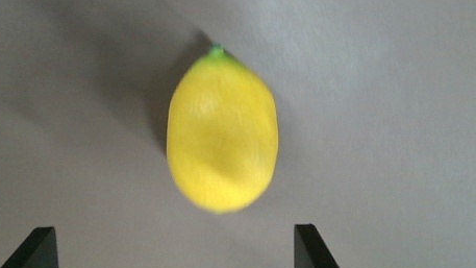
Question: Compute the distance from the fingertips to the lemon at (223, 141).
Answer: My estimate: 2.0 inches.

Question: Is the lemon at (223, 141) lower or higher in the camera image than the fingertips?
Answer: The lemon at (223, 141) is higher in the camera image.

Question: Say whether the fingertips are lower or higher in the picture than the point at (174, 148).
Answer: The fingertips are lower in the picture.

